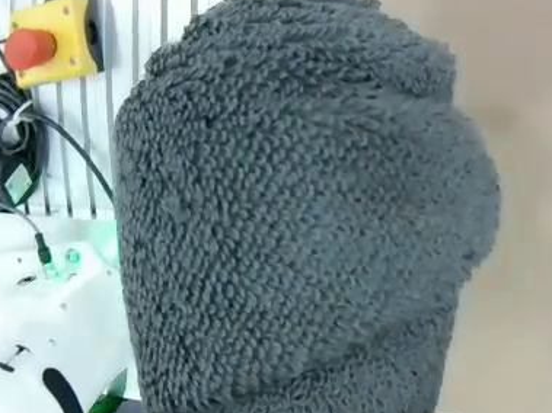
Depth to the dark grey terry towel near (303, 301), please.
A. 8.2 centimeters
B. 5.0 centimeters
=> A. 8.2 centimeters
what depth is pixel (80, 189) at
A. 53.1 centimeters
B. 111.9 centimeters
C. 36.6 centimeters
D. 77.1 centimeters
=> A. 53.1 centimeters
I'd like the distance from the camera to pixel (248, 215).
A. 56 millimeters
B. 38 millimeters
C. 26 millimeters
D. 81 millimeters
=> D. 81 millimeters
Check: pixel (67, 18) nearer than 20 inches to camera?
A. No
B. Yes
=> B. Yes
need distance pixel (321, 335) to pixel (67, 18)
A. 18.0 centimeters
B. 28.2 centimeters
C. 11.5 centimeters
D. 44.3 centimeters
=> D. 44.3 centimeters
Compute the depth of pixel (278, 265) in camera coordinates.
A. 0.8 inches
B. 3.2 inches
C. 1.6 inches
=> B. 3.2 inches
